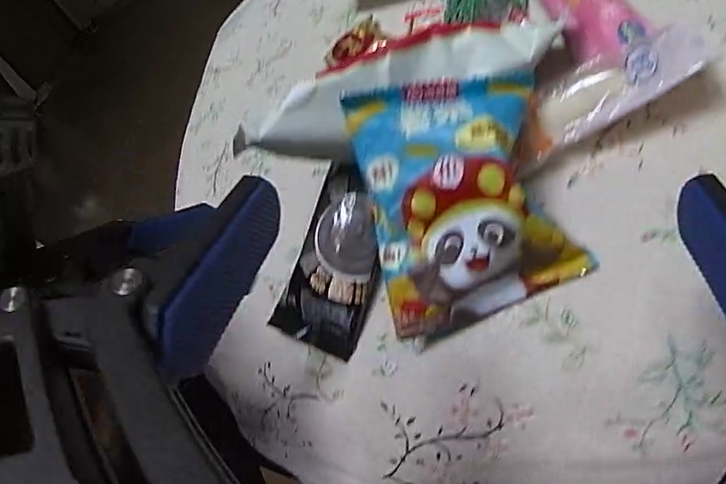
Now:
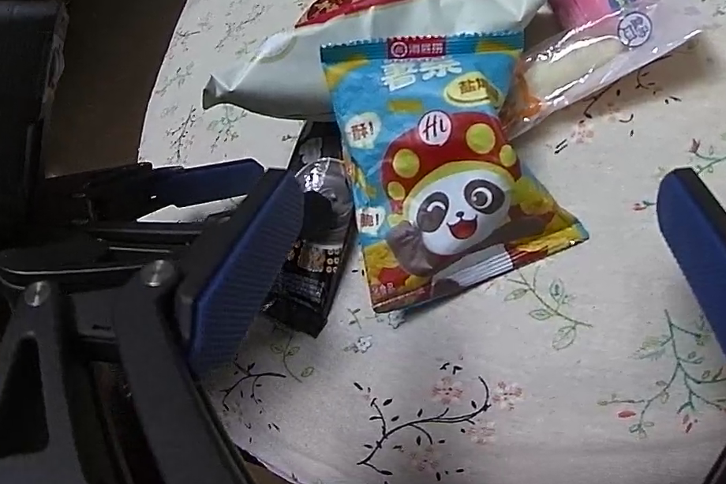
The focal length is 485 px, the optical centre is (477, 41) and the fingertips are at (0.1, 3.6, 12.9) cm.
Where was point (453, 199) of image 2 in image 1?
[467, 236]
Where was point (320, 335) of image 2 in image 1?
[350, 359]
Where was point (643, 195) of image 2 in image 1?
[650, 226]
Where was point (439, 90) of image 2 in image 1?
[451, 135]
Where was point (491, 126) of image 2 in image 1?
[501, 168]
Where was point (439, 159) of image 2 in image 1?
[453, 199]
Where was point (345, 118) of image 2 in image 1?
[366, 162]
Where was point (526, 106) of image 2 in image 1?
[538, 142]
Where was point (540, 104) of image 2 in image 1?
[552, 140]
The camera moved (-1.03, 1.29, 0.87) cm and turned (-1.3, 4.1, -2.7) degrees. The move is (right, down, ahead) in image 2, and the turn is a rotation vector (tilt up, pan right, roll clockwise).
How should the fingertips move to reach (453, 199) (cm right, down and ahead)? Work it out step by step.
Match in image 1: (467, 236)
Lens distortion: small
With the camera's turn undone = (467, 236) rotated by (1.3, -4.1, 2.7) degrees = (424, 223)
Parallax in x = 424 - 453 = -29 px
Pixels from centre = 424 - 477 = -53 px
Depth = (focal length * move right - pixels from centre * move ahead) / parallax = (485 * (-1.03) - (-53) * 0.87) / (-29) = (-499.55 - (-46.11)) / (-29) = -453.44 / (-29) = 15.6 cm
Right of the camera ~ -0.8 cm
Down from the camera ~ 5.3 cm
Offset = (right, down, depth) - fingertips = (-0.8, 5.3, 15.6) - (0.1, 3.6, 12.9) = (-0.9, 1.7, 2.7) cm
Would closing now pinch that exact spot? no
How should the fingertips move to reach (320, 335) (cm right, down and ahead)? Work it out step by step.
Match in image 1: (350, 359)
Lens distortion: large, but it has little effect on this depth
With the camera's turn undone = (350, 359) rotated by (1.3, -4.1, 2.7) degrees = (299, 343)
Parallax in x = 299 - 320 = -21 px
Pixels from centre = 299 - 477 = -178 px
Depth = (focal length * move right - pixels from centre * move ahead) / parallax = (485 * (-1.03) - (-178) * 0.87) / (-21) = (-499.55 - (-154.86)) / (-21) = -344.69 / (-21) = 16.4 cm
Right of the camera ~ -6.4 cm
Down from the camera ~ 12.0 cm
Offset = (right, down, depth) - fingertips = (-6.4, 12.0, 16.4) - (0.1, 3.6, 12.9) = (-6.5, 8.4, 3.5) cm
Would closing now pinch that exact spot? no
